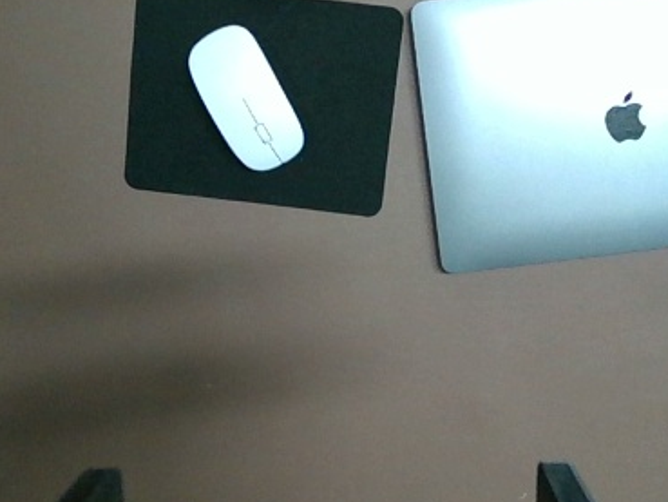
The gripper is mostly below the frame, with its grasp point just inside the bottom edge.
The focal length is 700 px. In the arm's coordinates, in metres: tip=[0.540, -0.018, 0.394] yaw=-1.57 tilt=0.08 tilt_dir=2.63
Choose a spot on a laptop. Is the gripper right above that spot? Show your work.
Laptop: at (616, 113)
Going straight down, the gripper lands at: (384, 217)
Error right in the picture ≈ 0.179 m
Error up in the picture ≈ 0.079 m
Picture right, in the arm's axes = (cos(yaw), sin(yaw)) = (cos(-1.57), sin(-1.57)) = (0.001, -1.000)
Picture up, in the arm's axes = (-sin(yaw), cos(yaw)) = (1.000, 0.001)
Move = error right · picture right + error up · picture up = 0.179 · (0.001, -1.000) + 0.079 · (1.000, 0.001) = (0.079, -0.179) m
Target = tip + move = (0.540, -0.018) + (0.079, -0.179) = (0.619, -0.197) m
Length of the move = √(0.079² + (-0.179)²) = 0.196 m
Lined up (within 0.02 m)? 0.196 ≥ 0.02, so no
